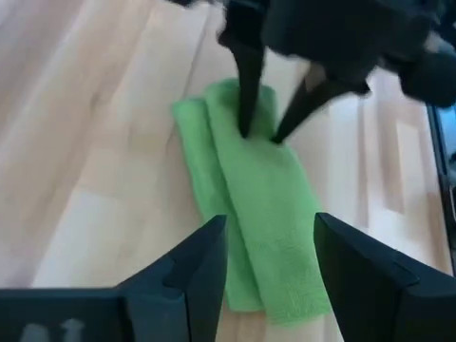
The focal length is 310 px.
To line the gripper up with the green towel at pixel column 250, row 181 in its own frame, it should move 4 mm left and 22 mm down.
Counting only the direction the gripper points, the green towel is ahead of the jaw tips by 100 mm.
